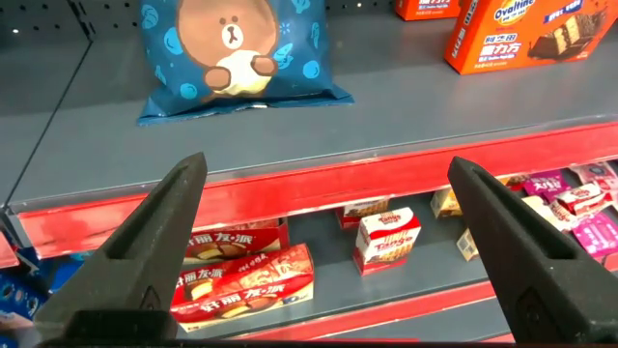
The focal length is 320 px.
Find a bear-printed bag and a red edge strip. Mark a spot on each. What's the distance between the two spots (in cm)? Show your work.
Bear-printed bag: at (237, 51), depth ≈ 27.8 cm
Red edge strip: at (68, 230), depth ≈ 25.6 cm
Offset in the image plane ≈ 20.3 cm
Depth offset = 27.8 − 25.6 = 2.2 cm
Straight-line distance = √(offset in the image plane² + depth offset²) = √(20.3² + 2.2²) = 20.4 cm
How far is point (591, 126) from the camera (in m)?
0.325
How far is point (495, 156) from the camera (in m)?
0.316
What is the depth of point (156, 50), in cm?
27.3
